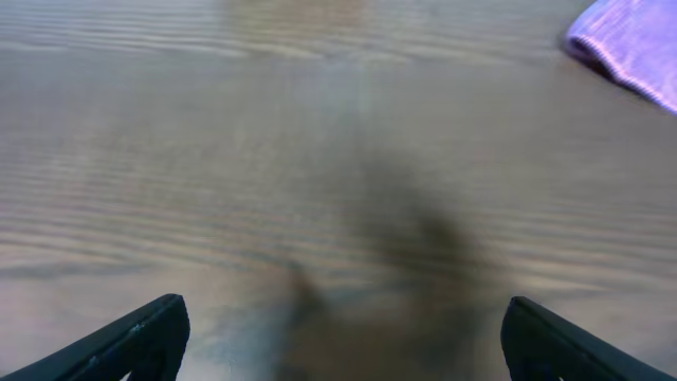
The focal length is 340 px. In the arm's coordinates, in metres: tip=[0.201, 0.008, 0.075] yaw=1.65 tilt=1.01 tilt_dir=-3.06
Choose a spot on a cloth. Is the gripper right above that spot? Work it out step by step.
Cloth: at (621, 36)
Going straight down, the gripper lands at: (340, 350)
Offset right in the picture ≈ 0.217 m
Offset up in the picture ≈ 0.223 m
Picture right, in the arm's axes = (cos(yaw), sin(yaw)) = (cos(1.65), sin(1.65)) = (-0.079, 0.997)
Picture up, in the arm's axes = (-sin(yaw), cos(yaw)) = (-0.997, -0.079)
Move = offset right * picture right + offset up * picture up = 0.217 * (-0.079, 0.997) + 0.223 * (-0.997, -0.079) = (-0.239, 0.199) m
New position = tip + move = (0.201, 0.008) + (-0.239, 0.199) = (-0.038, 0.207) m
Distance to move = sqrt((-0.239)^2 + 0.199^2) = 0.311 m
Lined up (within 0.02 m)? 0.311 >= 0.02, so no
